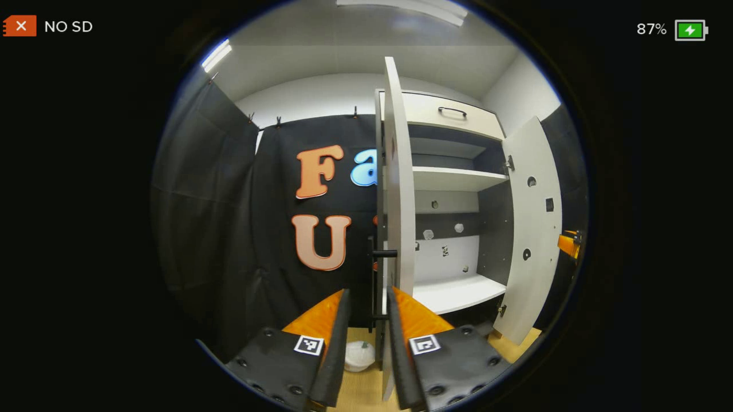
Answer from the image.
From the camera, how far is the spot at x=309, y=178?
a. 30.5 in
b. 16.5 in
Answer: a. 30.5 in
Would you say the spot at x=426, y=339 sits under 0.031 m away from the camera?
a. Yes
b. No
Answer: b. No
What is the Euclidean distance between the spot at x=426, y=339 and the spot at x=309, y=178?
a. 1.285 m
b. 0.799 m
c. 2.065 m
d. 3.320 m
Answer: b. 0.799 m
